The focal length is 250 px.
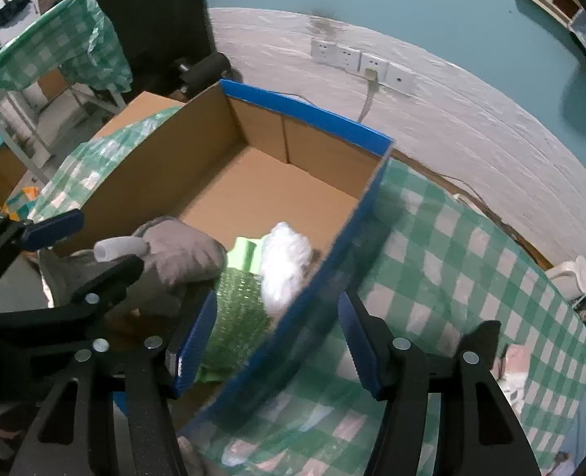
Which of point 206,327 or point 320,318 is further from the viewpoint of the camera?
point 320,318

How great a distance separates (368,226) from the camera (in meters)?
0.286

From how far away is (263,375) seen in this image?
0.223 m

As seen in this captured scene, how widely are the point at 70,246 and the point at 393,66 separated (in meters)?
0.810

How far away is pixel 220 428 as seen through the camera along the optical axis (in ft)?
0.643

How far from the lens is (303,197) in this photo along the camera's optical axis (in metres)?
0.315

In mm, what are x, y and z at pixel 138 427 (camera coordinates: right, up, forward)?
(-35, -46, 39)

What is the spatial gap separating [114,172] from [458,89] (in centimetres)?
76.3

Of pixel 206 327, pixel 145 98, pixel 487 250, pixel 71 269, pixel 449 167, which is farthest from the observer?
pixel 449 167

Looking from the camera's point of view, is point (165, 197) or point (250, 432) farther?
point (165, 197)

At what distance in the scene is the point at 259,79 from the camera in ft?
2.979

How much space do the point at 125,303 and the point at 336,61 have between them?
0.828 meters

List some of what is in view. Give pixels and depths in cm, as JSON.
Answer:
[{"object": "small translucent white cylinder", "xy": [118, 247], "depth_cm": 18.6}, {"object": "open cardboard box", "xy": [307, 108], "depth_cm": 22.8}, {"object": "green checked tablecloth", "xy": [471, 260], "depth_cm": 27.4}]

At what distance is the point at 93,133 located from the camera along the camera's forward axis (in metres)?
0.955

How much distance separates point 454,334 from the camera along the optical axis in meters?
0.247

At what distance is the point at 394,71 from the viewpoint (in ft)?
1.851

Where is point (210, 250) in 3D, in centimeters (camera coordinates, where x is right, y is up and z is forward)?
(-8.8, -1.3, 26.2)

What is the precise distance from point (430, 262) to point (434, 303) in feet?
0.162
